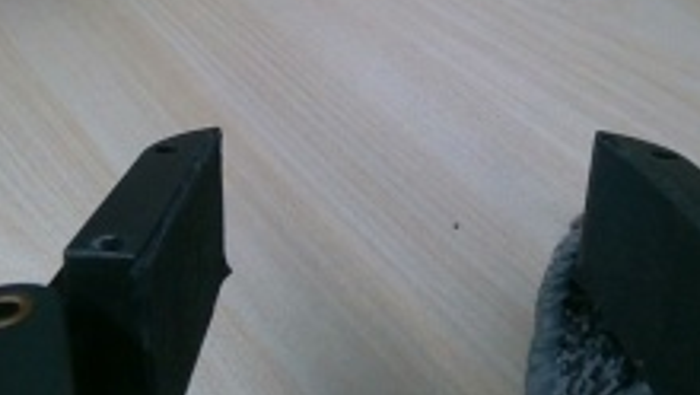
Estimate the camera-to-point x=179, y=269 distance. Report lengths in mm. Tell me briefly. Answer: Looking through the camera, point x=179, y=269 is about 80 millimetres away.
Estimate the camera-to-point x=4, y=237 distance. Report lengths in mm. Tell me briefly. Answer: Looking through the camera, point x=4, y=237 is about 163 millimetres away.
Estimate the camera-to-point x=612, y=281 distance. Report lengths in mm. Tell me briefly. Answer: Looking through the camera, point x=612, y=281 is about 94 millimetres away.
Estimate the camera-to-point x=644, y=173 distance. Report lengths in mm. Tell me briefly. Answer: Looking through the camera, point x=644, y=173 is about 85 millimetres away.
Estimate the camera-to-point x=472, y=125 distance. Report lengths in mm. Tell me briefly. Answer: Looking through the camera, point x=472, y=125 is about 169 millimetres away.
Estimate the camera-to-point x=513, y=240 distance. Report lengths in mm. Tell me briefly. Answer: Looking through the camera, point x=513, y=240 is about 153 millimetres away.
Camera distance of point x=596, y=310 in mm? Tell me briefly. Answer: Point x=596, y=310 lies at roughly 102 millimetres from the camera.
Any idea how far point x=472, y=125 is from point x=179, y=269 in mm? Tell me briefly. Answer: Between point x=472, y=125 and point x=179, y=269, the distance is 105 millimetres.
